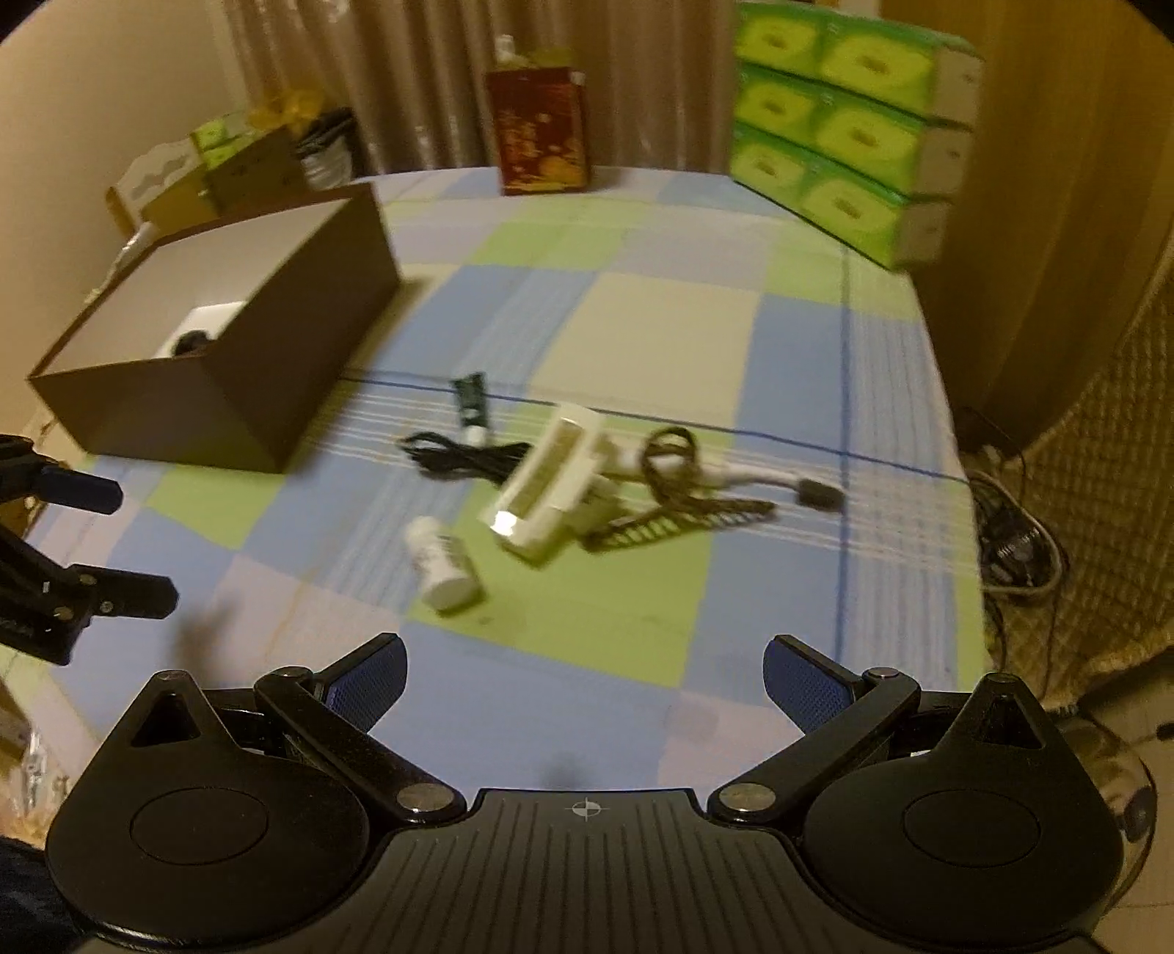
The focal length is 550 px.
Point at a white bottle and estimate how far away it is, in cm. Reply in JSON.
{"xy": [444, 561], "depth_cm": 27.4}
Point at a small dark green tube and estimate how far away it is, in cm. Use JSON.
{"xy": [471, 400], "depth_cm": 37.1}
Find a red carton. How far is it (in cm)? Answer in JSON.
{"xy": [547, 132], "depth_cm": 51.6}
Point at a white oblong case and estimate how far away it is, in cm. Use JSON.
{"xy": [551, 478], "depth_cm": 29.7}
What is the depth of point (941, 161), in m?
0.35
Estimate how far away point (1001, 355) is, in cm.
65.0
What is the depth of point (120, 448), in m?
0.38
